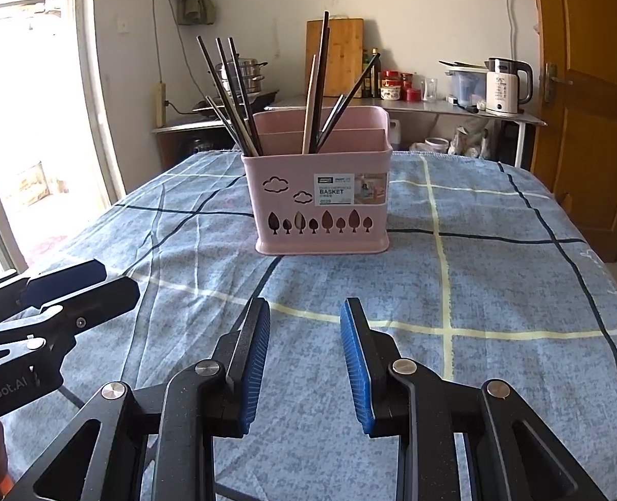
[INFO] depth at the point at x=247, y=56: 154.1 cm
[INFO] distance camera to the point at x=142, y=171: 139.7 cm
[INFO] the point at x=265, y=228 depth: 33.2 cm
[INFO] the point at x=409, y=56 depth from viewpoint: 132.8 cm
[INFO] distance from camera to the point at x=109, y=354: 22.0 cm
